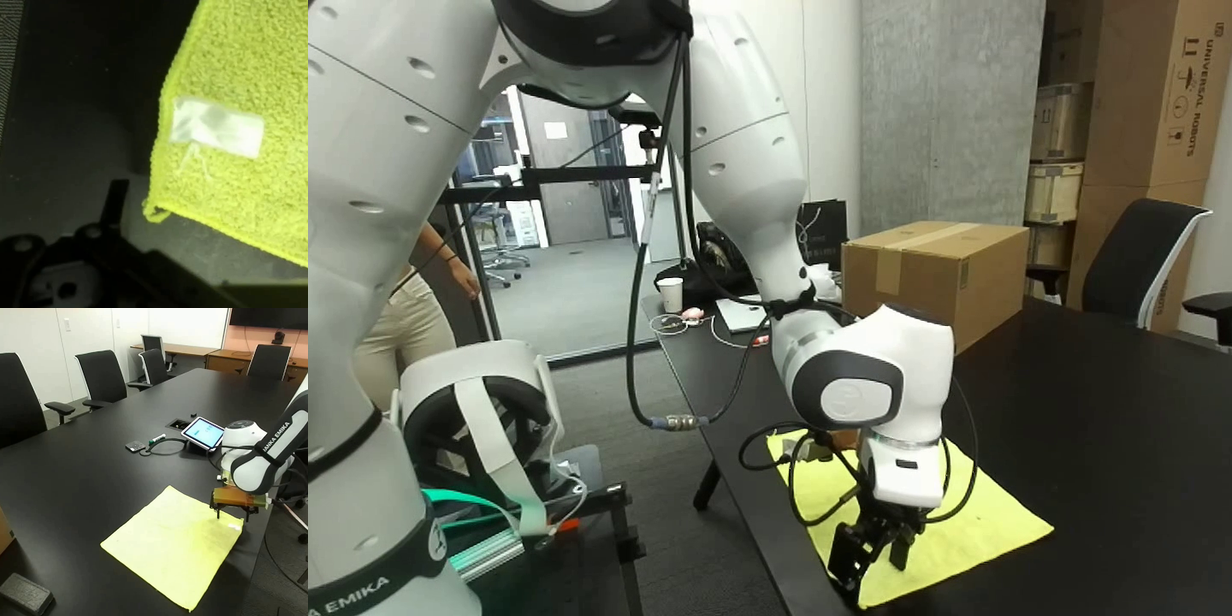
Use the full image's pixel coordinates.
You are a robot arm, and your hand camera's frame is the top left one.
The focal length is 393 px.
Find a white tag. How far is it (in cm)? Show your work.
Pixel: (217, 127)
Edge pixels: (172, 117), (262, 135)
Size in pixels = sqrt((262 - 172)^2 + (135 - 117)^2) = 92 px
Physical size ≈ 3.8 cm
Distance from the camera = focal length * physical size / size in pixels = 393 * 3.8 / 92 = 16.2 cm
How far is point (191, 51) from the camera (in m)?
0.15
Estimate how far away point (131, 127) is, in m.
0.17
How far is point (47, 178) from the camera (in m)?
0.18
